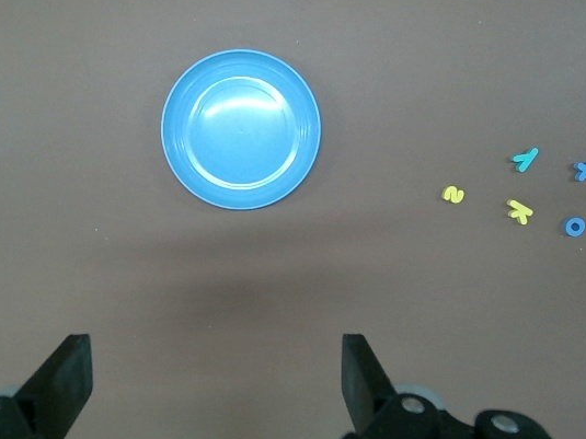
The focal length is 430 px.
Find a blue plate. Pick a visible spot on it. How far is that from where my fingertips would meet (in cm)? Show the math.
Where the fingertips would meet: pixel (217, 343), depth ~ 16.4 cm
Blue plate: pixel (239, 124), depth ~ 54.1 cm
Ahead = object depth - fingertip depth = 54.1 - 16.4 = 37.7 cm
Right of the fingertips ~ 0.4 cm
Down from the fingertips ~ -13.7 cm
Straight-line distance = sqrt(ahead**2 + right**2 + down**2) = sqrt(37.7**2 + 0.4**2 + (-13.7)**2) = 40.1 cm
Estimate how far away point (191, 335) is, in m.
0.58
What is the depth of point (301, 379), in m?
0.58
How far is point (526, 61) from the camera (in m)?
0.53
